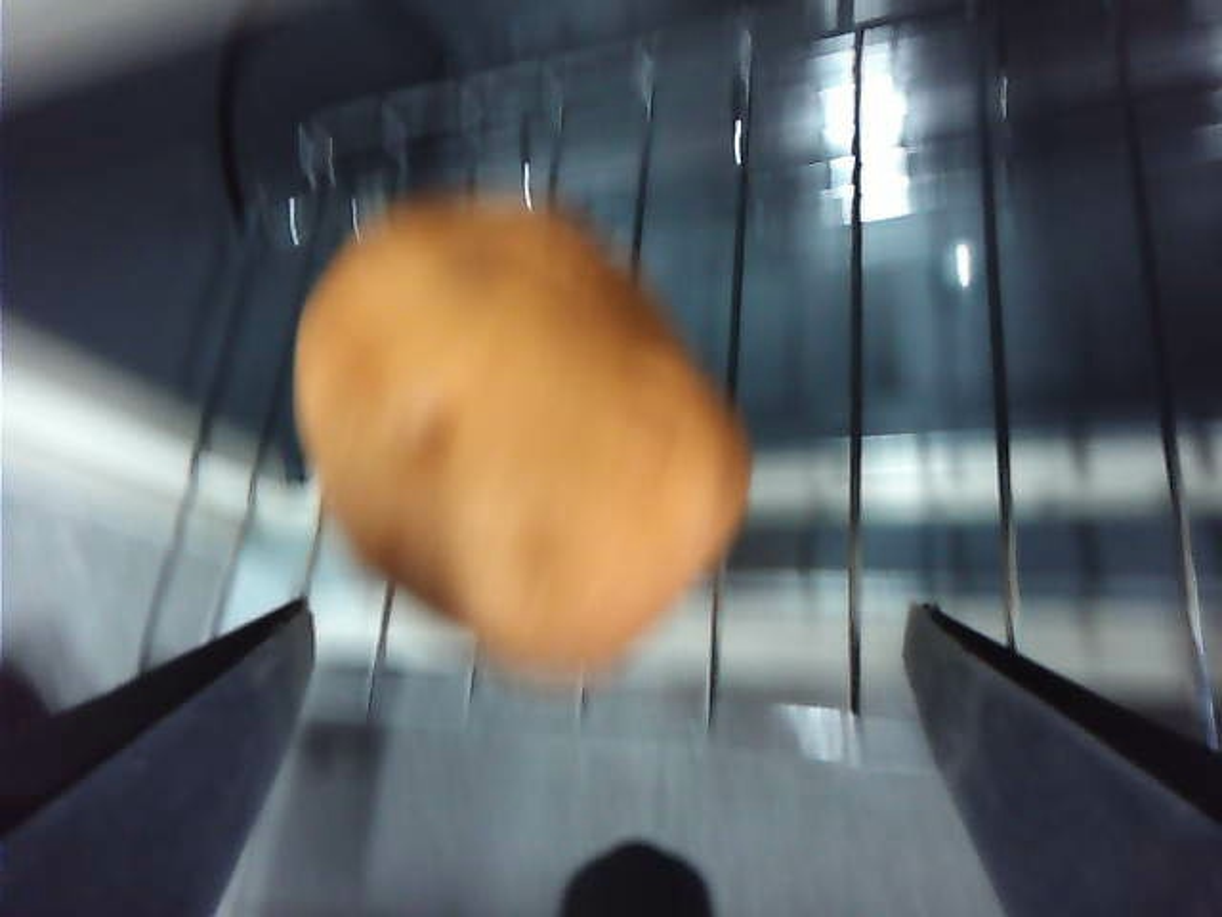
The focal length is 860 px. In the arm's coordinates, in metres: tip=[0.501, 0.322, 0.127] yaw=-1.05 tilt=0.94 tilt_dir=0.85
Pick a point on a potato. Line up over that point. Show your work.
Potato: at (518, 430)
Where the gripper would land: (625, 622)
Gap right in the picture ≈ 0.005 m (measured parallel to the ground, though from here the point appears left of the landing spot)
Gap up in the picture ≈ 0.010 m
Picture right, in the arm's axes = (cos(yaw), sin(yaw)) = (cos(-1.05), sin(-1.05)) = (0.498, -0.867)
Picture up, in the arm's axes = (-sin(yaw), cos(yaw)) = (0.867, 0.498)
Move = gap right × picture right + gap up × picture up = 0.005 × (0.498, -0.867) + 0.010 × (0.867, 0.498) = (0.011, 0.001) m
New position = tip + move = (0.501, 0.322) + (0.011, 0.001) = (0.512, 0.323) m
Length of the move = √(0.011² + 0.001²) = 0.011 m
Lined up to begin with (within 0.02 m)? 0.011 < 0.02, so yes
